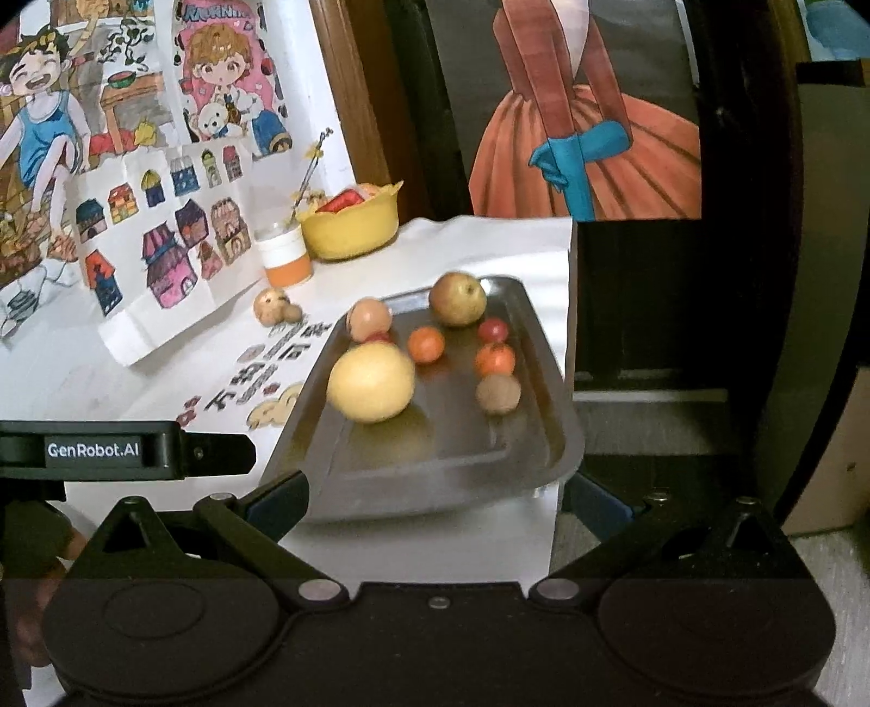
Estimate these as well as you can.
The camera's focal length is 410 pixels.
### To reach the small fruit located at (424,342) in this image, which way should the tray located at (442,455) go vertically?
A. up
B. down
A

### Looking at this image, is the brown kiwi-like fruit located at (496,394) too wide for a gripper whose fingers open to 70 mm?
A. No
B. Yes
A

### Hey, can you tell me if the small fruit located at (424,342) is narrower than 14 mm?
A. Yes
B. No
B

